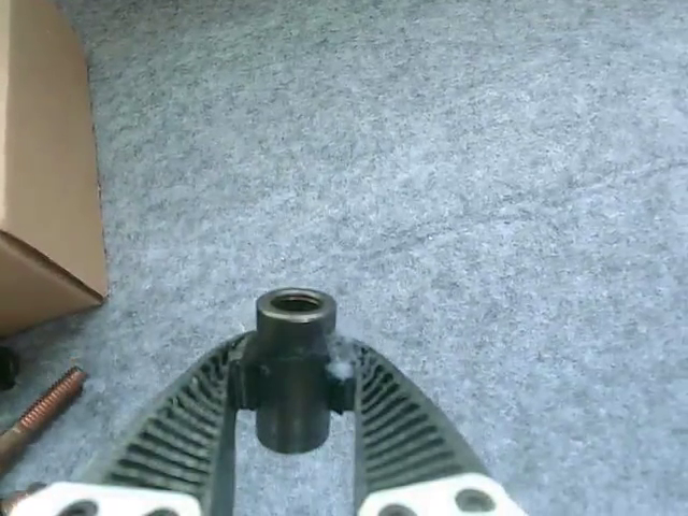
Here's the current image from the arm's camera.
Of the sleeve seen at x=295, y=317 and the spot at pixel x=342, y=457, the one with the larger depth is the spot at pixel x=342, y=457.
The z-distance from the camera to the spot at pixel x=544, y=18 is 0.262m.
The photo places the spot at pixel x=23, y=395 at a depth of 0.204m.
Taking depth into account, the sleeve seen at x=295, y=317 and the spot at pixel x=522, y=147 are 0.164m apart.
The photo places the spot at pixel x=224, y=316 at a depth of 0.207m.
The direct distance between the spot at pixel x=358, y=187 and the spot at pixel x=224, y=316 works out to 0.084m.
From the lens, the spot at pixel x=477, y=225 is about 0.210m away.
